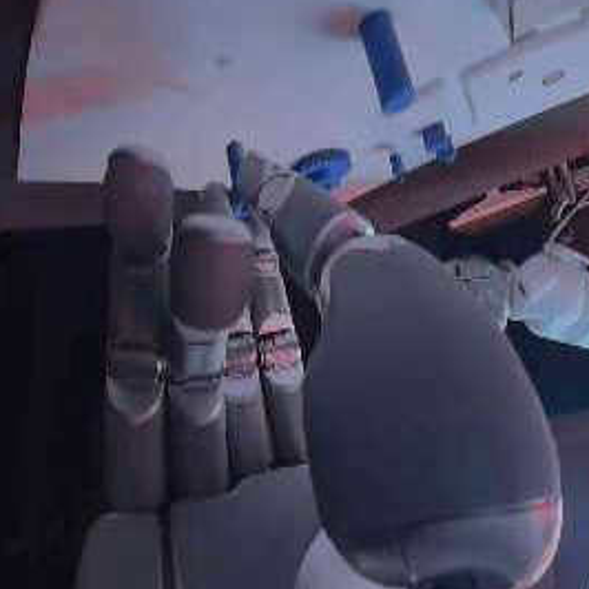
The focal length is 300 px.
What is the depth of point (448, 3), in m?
0.122
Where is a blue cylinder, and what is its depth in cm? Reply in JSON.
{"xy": [390, 74], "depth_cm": 11.3}
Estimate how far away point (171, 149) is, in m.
0.180
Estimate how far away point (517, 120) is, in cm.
29.1
